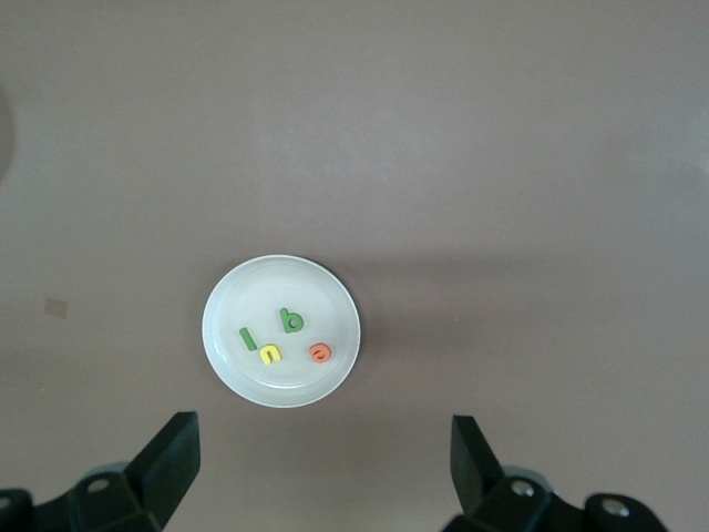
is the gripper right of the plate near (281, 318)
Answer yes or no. Yes
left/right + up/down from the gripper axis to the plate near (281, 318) 8.2 cm left, 5.0 cm down.
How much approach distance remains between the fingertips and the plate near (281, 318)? About 38.3 cm.
